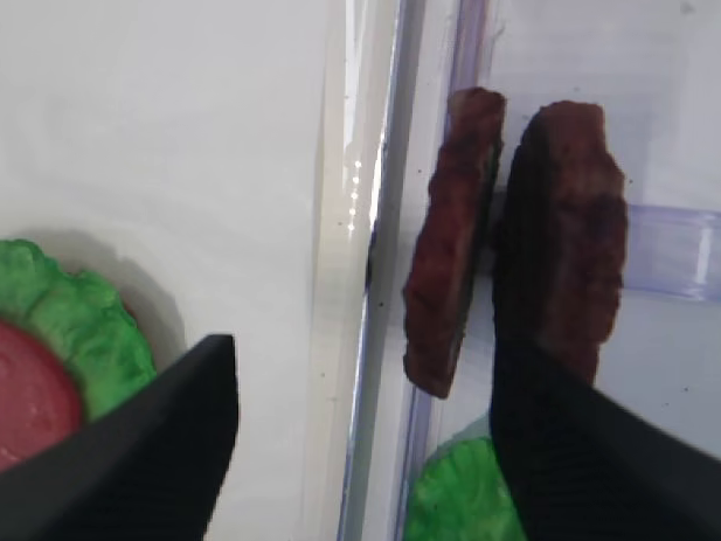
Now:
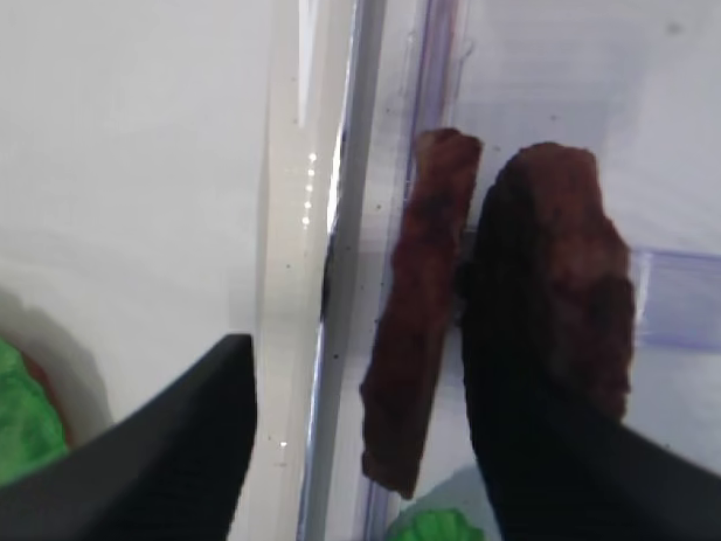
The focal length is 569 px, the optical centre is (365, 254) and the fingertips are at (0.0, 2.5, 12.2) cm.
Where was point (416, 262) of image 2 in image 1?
[447, 186]
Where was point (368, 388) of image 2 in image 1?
[409, 288]
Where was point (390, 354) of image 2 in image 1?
[426, 259]
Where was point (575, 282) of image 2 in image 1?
[577, 199]
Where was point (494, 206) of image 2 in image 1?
[519, 162]
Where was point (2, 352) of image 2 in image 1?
[103, 290]
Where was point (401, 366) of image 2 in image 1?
[435, 267]
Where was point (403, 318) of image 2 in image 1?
[437, 228]
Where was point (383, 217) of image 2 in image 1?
[423, 181]
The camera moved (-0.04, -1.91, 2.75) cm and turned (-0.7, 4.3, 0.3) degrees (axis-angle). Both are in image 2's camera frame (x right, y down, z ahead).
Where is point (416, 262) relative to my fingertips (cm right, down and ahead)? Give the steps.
In image 1: (447, 186)
Lens distortion: small
Without the rotation = (447, 186) rotated by (0.7, -4.3, -0.3) degrees = (404, 179)
Shift in y = 179 - 262 = -83 px
Pixels from centre = 179 - 254 = -75 px
Depth = (focal length · move down - pixels from centre · move ahead) / shift = (569 · (-1.91) - (-75) · 2.75) / (-83) = (-1086.79 - (-206.25)) / (-83) = -880.54 / (-83) = 10.6 cm
Right of the camera = (x - centre x) · depth / focal length = (416 - 365) · 10.6 / 569 = 1.0 cm
Down from the camera = (y - centre y) · depth / focal length = (262 - 254) · 10.6 / 569 = 0.1 cm
Offset = (right, down, depth) - fingertips = (1.0, 0.1, 10.6) - (0.0, 2.5, 12.2) = (1.0, -2.4, -1.6) cm
If I closed now, would that point be between the fingertips? no
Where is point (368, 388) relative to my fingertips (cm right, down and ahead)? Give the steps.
In image 1: (409, 288)
Lens distortion: small
Without the rotation = (409, 288) rotated by (0.7, -4.3, -0.3) degrees = (366, 281)
Shift in y = 281 - 388 = -107 px
Pixels from centre = 281 - 254 = 27 px
Depth = (focal length · move down - pixels from centre · move ahead) / shift = (569 · (-1.91) - 27 · 2.75) / (-107) = (-1086.79 - 74.25) / (-107) = -1161.04 / (-107) = 10.9 cm
Right of the camera = (x - centre x) · depth / focal length = (368 - 365) · 10.9 / 569 = 0.1 cm
Down from the camera = (y - centre y) · depth / focal length = (388 - 254) · 10.9 / 569 = 2.6 cm
Offset = (right, down, depth) - fingertips = (0.1, 2.6, 10.9) - (0.0, 2.5, 12.2) = (0.1, 0.1, -1.3) cm
If I closed now, would that point be between the fingertips? yes
